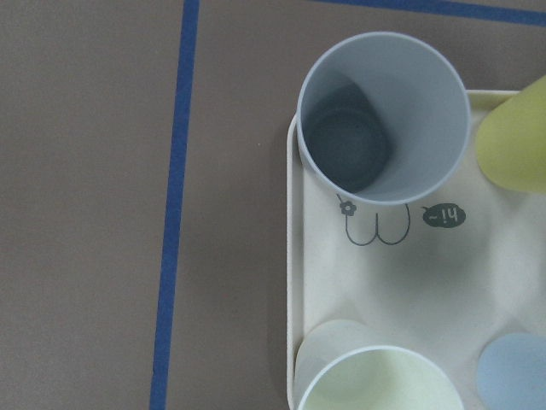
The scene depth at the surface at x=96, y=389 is 24.6 cm.
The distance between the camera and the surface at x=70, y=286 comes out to 24.6 cm.
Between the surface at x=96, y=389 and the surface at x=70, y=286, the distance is 6.6 cm.
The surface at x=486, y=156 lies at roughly 24.4 cm from the camera.
